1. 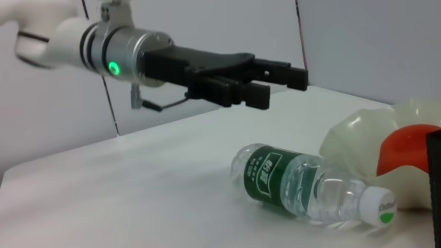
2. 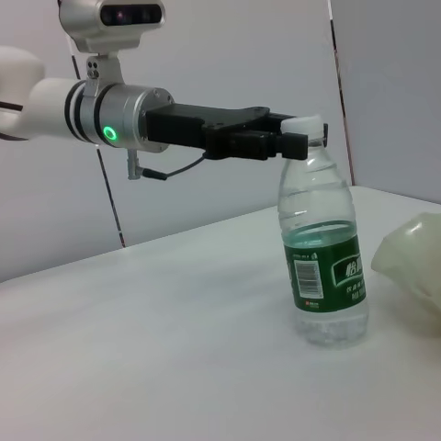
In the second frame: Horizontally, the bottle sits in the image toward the right.
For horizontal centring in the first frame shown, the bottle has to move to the left.
